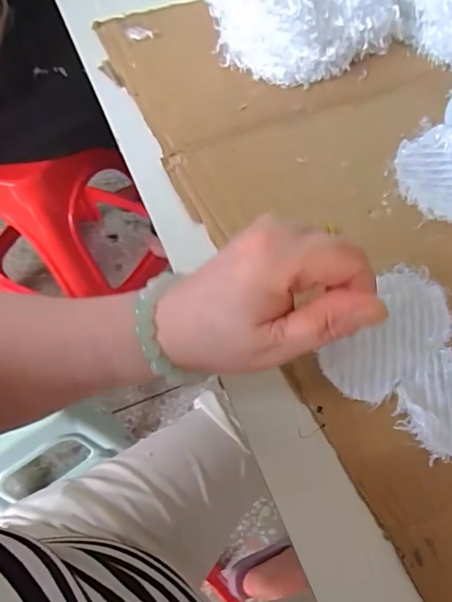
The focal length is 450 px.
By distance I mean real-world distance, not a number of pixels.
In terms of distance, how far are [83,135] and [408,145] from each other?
0.724 meters

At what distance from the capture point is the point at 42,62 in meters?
0.942

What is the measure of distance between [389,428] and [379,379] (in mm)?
33

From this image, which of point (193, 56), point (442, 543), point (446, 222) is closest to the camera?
point (442, 543)

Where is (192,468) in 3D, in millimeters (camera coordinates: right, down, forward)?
(-33, 178, 459)

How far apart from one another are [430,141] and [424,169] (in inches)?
1.05

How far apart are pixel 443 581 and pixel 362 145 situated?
34.9cm

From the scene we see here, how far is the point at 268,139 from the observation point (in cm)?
43.4

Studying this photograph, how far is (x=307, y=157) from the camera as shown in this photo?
16.17 inches

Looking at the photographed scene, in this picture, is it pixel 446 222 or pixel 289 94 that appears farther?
pixel 289 94

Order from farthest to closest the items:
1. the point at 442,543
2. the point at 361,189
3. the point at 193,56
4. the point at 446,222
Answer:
the point at 193,56, the point at 361,189, the point at 446,222, the point at 442,543

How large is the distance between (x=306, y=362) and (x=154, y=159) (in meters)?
0.232

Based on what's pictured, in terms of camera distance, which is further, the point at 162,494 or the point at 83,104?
the point at 83,104

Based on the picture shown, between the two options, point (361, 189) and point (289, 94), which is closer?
point (361, 189)

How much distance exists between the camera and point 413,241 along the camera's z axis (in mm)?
343

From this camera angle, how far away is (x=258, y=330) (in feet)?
0.677

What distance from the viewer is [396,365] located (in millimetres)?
273

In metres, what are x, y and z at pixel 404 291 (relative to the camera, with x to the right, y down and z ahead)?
(0.124, -0.005, 0.302)

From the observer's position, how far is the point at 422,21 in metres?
0.480

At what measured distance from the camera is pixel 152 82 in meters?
0.490

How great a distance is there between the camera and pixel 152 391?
1.201m

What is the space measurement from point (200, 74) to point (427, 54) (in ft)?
0.718

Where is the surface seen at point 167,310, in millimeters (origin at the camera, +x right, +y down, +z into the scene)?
(-25, 9, 239)
